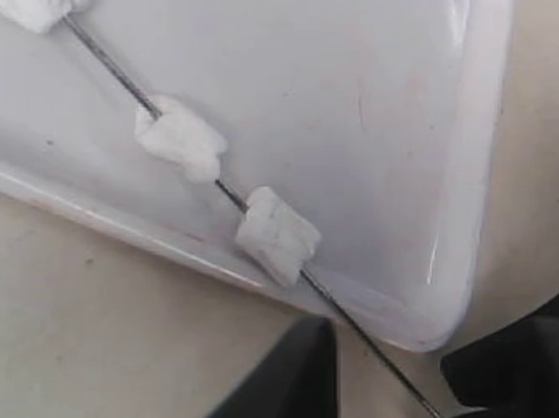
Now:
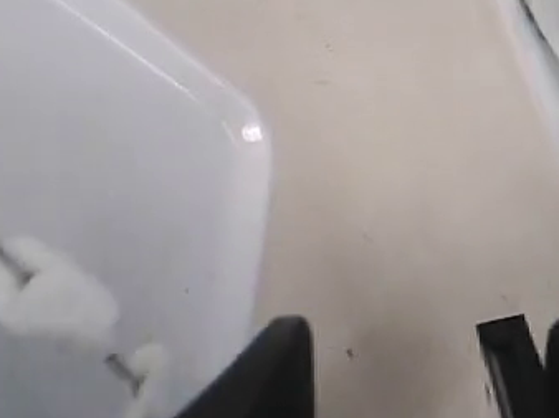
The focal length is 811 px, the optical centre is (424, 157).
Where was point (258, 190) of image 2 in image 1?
[499, 34]
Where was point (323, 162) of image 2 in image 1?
[558, 12]
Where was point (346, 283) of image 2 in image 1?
out of view
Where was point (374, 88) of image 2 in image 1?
out of view
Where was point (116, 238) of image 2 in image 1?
[369, 69]
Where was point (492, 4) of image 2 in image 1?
out of view
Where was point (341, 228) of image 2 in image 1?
out of view
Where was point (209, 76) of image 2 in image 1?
out of view
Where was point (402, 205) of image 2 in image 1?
out of view
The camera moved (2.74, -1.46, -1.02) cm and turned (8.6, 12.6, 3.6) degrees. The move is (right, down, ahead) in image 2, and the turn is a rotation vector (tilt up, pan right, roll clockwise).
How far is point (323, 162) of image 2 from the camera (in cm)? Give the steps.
Same point in image 1: (558, 12)
Lens distortion: small
With the camera's turn undone = (558, 12) rotated by (-8.6, -12.6, -3.6) degrees = (372, 134)
Parallax in x = 372 - 323 = 49 px
Pixels from centre = 372 - 424 = -52 px
Depth = (focal length * move right - pixels from centre * move ahead) / parallax = (811 * 2.74 - (-52) * (-1.02)) / 49 = (2222.14 - 53.04) / 49 = 2169.1 / 49 = 44.3 cm
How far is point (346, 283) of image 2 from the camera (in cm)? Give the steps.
Same point in image 1: out of view, so can't triangulate
Estimated depth ≈ 43.6 cm
